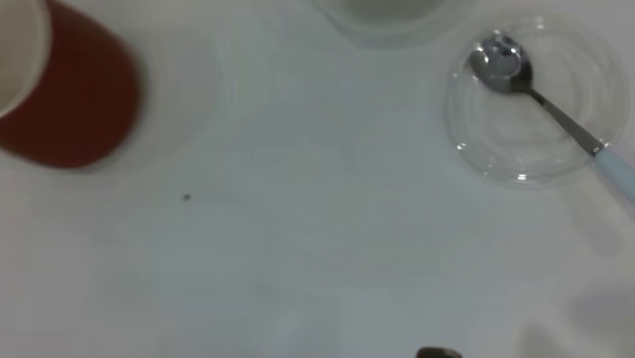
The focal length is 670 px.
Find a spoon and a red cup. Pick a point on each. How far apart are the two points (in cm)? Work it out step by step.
Spoon: at (501, 64), depth ≈ 35.1 cm
Red cup: at (41, 81), depth ≈ 35.0 cm
Offset in the image plane ≈ 23.8 cm
Depth offset = 35.1 - 35.0 = 0.1 cm
Distance = sqrt(offset in the image plane^2 + depth offset^2) = sqrt(23.8^2 + 0.1^2) = 23.8 cm
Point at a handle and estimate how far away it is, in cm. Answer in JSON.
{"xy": [624, 177], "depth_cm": 32.3}
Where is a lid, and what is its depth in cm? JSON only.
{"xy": [506, 134], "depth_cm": 34.5}
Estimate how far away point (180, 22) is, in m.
0.422
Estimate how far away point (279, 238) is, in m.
0.375
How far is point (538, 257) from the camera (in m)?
0.329
